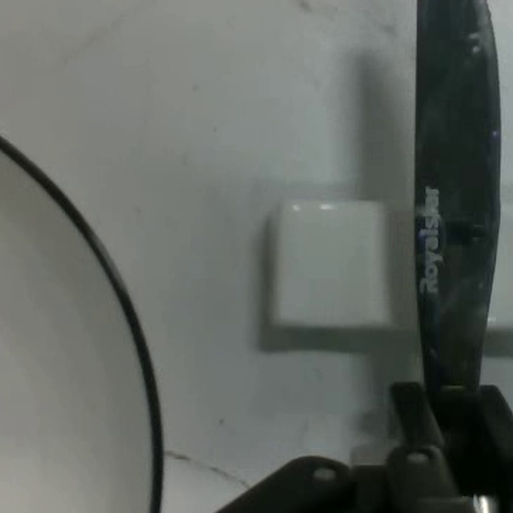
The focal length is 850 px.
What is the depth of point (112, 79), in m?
0.215
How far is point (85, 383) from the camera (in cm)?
20.8
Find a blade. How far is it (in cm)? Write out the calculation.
Pixel: (455, 143)
Edges: (416, 167), (498, 168)
Size in pixels = √((498 − 416)² + (168 − 167)²) = 82 px
Actual size ≈ 1.7 cm
Distance = focal length × actual size ÷ size in pixels = 850 × 1.7 ÷ 82 = 17.6 cm
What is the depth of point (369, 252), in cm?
20.1
